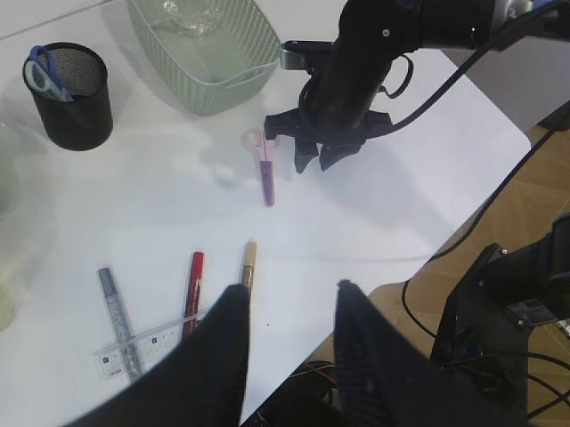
From the viewpoint of this photo, point (435, 250) is 64 centimeters away.
The distance between the camera and point (346, 333) comes out to 10 centimeters.
The distance between the lens and point (71, 278) is 49 centimeters.
From the lens, point (37, 49) is about 47 centimeters away.
The distance between the camera and point (124, 111) comes out to 60 centimeters.
distance from point (435, 250) to point (346, 333) is roughly 58 centimeters
The distance between the lens and point (517, 293) is 57 centimeters.
